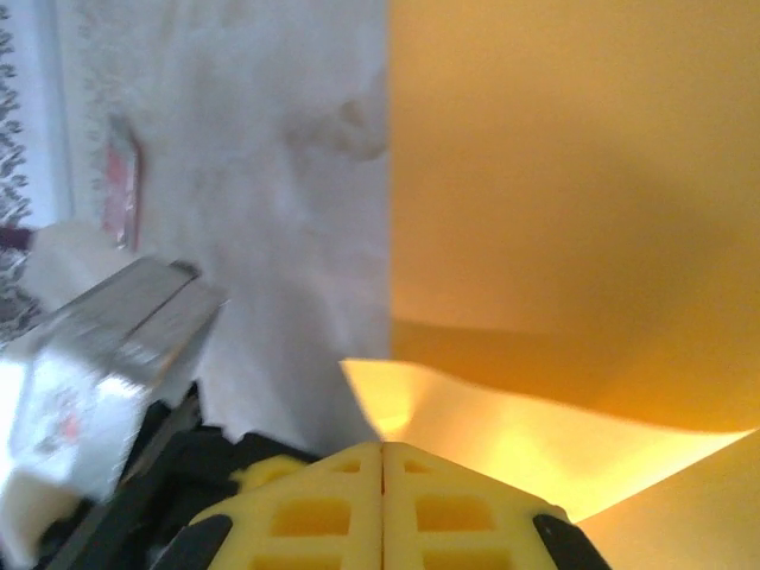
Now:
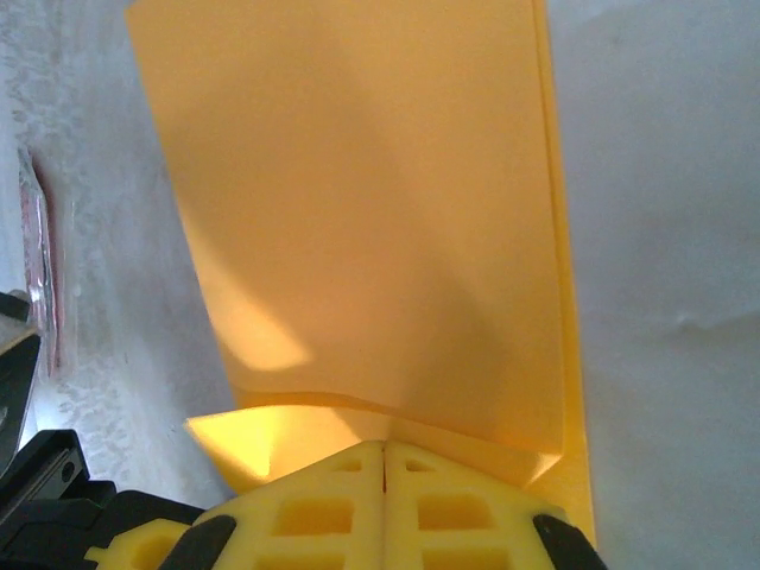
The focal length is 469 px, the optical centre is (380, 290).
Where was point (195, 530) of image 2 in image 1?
on the gripper
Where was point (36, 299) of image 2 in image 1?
[116, 256]
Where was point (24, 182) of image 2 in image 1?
[114, 148]
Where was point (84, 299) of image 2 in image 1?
[169, 257]
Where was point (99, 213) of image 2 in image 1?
[198, 176]
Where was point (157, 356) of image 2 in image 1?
[252, 306]
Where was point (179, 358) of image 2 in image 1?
[279, 306]
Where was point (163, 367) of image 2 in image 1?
[257, 316]
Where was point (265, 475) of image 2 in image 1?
[370, 402]
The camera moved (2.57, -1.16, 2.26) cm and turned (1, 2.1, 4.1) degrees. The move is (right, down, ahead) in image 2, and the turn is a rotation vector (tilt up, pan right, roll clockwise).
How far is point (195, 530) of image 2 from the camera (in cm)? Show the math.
Same point in image 1: it moves with the camera, so can't triangulate
Depth ≈ 6.1 cm
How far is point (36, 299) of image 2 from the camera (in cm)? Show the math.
Same point in image 1: (116, 256)
Lens distortion: small
Without the rotation = (116, 256) rotated by (-1, -2.1, -4.1) degrees = (92, 284)
Shift in x = 92 - 36 = 56 px
Pixels from centre = 92 - 380 = -288 px
Depth = (focal length × move right - pixels from centre × move ahead) / shift = (469 × 2.57 - (-288) × 2.26) / 56 = (1205.33 - (-650.88)) / 56 = 1856.21 / 56 = 33.1 cm
